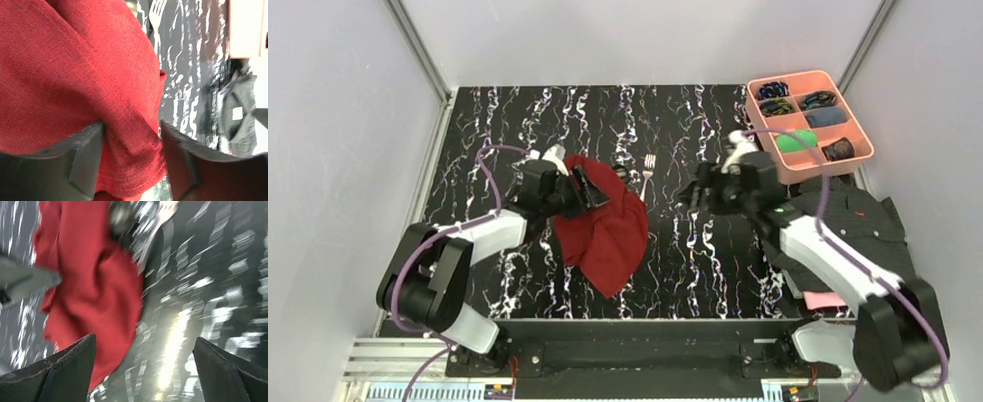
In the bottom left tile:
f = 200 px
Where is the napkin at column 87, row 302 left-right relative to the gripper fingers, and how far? left: 3.3in
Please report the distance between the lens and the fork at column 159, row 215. 11.4in
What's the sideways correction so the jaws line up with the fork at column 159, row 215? right: 0.9in
